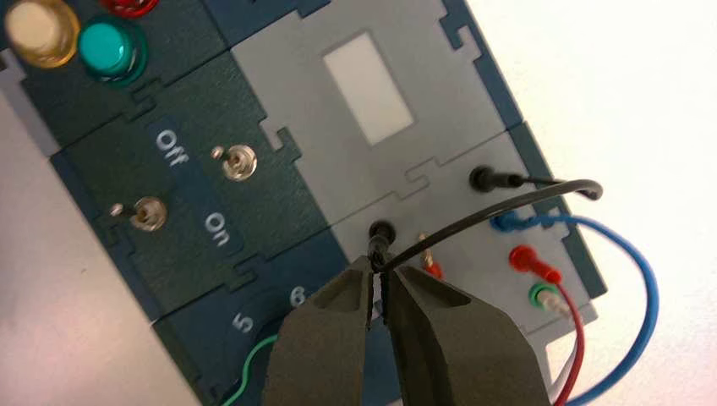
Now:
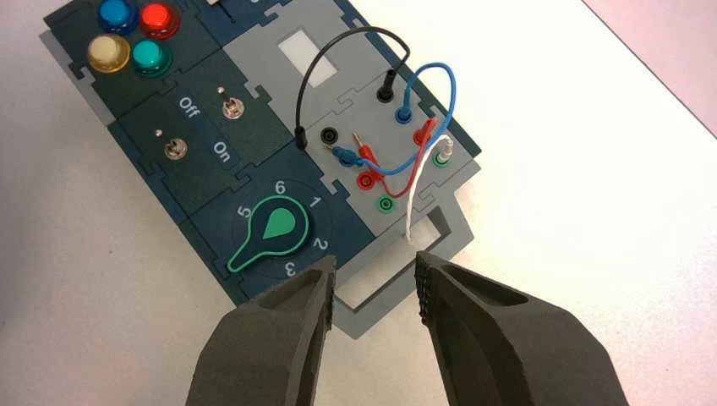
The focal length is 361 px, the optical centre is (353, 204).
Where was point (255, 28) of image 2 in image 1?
[290, 19]
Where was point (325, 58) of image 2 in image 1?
[397, 95]
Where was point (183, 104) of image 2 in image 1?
[162, 141]
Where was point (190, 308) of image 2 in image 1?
hidden
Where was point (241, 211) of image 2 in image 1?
[239, 320]
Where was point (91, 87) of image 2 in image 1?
[20, 87]
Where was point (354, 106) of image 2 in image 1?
[430, 189]
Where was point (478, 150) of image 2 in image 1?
[602, 290]
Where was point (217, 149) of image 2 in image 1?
[211, 224]
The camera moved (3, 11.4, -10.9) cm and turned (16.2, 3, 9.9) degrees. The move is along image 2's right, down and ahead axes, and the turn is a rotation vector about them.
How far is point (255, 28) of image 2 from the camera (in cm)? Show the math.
Same point in image 1: (290, 19)
Lens distortion: small
Corrected for the turn = (290, 19) rotated by (-16.2, -3, -9.9) degrees = (257, 146)
Disparity in y = 146 - 28 = 118 px
Pixels from centre = 146 - 204 = -58 px
Depth = (focal length * move down - pixels from centre * move ahead) / disparity = (361 * 11.4 - (-58) * (-10.9)) / 118 = (4115.4 - 632.2) / 118 = 3483.2 / 118 = 29.5 cm
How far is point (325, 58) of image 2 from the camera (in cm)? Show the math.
Same point in image 1: (397, 95)
Lens distortion: small
Corrected for the turn = (397, 95) rotated by (-16.2, -3, -9.9) degrees = (367, 196)
Disparity in y = 196 - 58 = 138 px
Pixels from centre = 196 - 204 = -8 px
Depth = (focal length * move down - pixels from centre * move ahead) / disparity = (361 * 11.4 - (-8) * (-10.9)) / 138 = (4115.4 - 87.2) / 138 = 4028.2 / 138 = 29.2 cm
